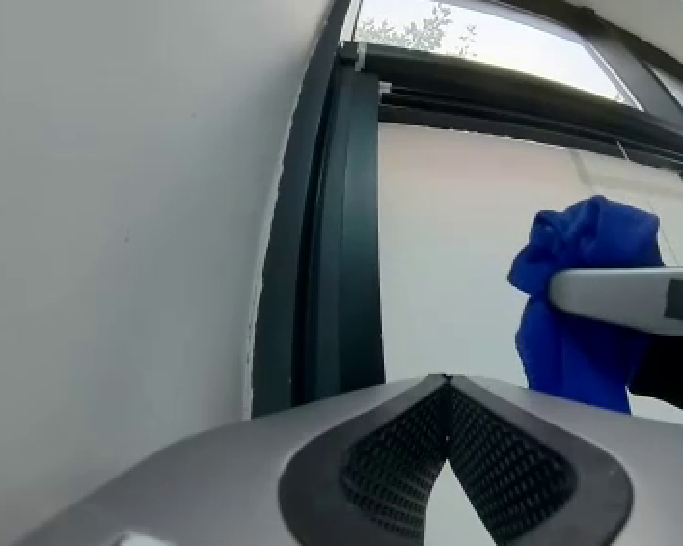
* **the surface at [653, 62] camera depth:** 0.64 m
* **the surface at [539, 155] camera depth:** 0.40 m
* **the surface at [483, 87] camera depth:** 0.34 m
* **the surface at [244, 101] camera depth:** 0.20 m
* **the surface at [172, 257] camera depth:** 0.14 m
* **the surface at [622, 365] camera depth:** 0.11 m
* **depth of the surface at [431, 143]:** 0.41 m
